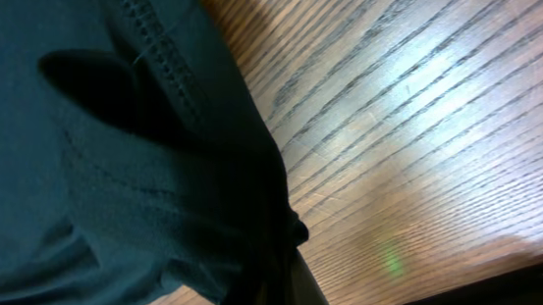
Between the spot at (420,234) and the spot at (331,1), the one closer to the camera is the spot at (331,1).
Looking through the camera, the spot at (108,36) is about 13 cm away.
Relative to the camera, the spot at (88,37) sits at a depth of 13 cm.
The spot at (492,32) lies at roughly 11 cm from the camera.
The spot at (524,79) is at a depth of 12 cm.
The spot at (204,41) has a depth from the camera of 12 cm.
